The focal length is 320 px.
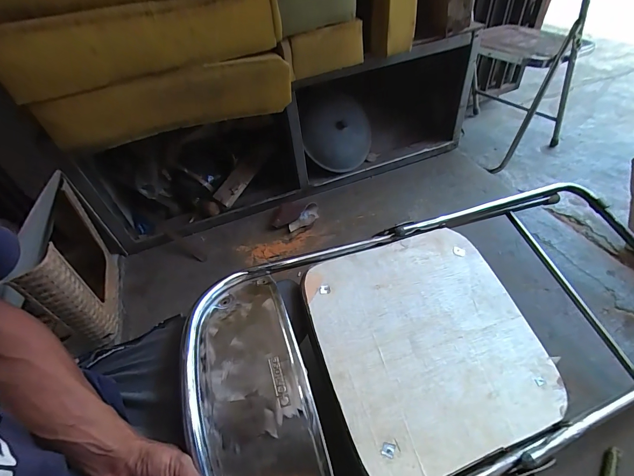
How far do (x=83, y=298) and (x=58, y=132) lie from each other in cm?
33.6

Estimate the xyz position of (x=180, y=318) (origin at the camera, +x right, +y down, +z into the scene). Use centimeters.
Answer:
(-22.6, 13.3, 53.3)

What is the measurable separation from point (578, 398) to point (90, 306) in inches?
39.12

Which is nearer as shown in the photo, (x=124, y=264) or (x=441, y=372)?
(x=441, y=372)

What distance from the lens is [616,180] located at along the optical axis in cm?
125.4

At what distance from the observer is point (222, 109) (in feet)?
2.499

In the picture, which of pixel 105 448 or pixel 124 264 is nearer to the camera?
pixel 105 448

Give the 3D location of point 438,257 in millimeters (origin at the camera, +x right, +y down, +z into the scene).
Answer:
(243, 38, 646)

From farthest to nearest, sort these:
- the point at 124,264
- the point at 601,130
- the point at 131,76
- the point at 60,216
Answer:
1. the point at 601,130
2. the point at 124,264
3. the point at 60,216
4. the point at 131,76

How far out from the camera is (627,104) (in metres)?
1.786

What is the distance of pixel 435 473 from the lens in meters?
0.448

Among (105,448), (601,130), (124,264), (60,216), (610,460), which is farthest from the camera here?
(601,130)

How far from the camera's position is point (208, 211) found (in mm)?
1012

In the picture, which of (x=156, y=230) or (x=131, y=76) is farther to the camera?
(x=156, y=230)

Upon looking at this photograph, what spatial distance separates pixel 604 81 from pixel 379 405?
259.3cm

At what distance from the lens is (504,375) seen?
534 mm

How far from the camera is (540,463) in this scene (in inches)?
18.21

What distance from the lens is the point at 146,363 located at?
1.525 ft

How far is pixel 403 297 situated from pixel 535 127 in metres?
1.433

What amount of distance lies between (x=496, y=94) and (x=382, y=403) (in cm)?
192.4

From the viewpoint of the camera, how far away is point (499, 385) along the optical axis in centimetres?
52.4

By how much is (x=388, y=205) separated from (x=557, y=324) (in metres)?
0.559

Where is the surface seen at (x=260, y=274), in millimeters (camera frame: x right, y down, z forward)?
(-102, 67, 585)
